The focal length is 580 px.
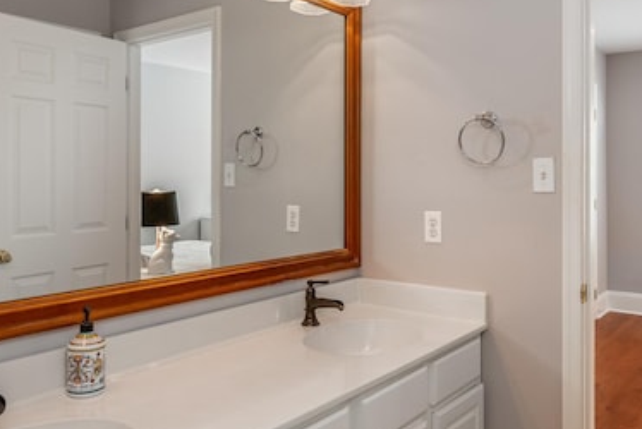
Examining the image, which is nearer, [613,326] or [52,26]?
[52,26]

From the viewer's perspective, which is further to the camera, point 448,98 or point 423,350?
point 448,98

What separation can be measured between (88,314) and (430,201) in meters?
1.27

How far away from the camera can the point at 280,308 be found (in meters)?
2.01

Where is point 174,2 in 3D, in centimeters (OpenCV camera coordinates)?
(-42, -61, 171)

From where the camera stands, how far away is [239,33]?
1934 millimetres

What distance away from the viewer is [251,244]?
1.98 m

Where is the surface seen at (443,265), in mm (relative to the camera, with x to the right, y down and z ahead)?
(456, 189, 2134)

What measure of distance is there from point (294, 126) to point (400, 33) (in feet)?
1.79

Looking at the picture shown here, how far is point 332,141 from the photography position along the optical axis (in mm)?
2300

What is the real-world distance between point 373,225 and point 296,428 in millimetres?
1199

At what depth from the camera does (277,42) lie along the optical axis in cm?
208

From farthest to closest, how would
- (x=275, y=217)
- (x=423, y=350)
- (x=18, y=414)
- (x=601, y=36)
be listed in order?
(x=601, y=36)
(x=275, y=217)
(x=423, y=350)
(x=18, y=414)

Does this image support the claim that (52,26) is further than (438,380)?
No

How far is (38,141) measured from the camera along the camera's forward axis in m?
1.42

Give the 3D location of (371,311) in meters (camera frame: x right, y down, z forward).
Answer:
(0.20, 0.37, 2.22)

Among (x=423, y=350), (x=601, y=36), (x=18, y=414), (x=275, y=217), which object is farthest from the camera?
(x=601, y=36)

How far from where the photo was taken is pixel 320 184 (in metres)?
2.25

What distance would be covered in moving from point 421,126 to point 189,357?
1.18 metres

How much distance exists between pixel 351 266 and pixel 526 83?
0.95m

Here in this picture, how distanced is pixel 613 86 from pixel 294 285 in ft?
15.9

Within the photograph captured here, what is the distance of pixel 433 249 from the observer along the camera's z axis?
216 cm

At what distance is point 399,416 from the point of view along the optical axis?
1571 mm
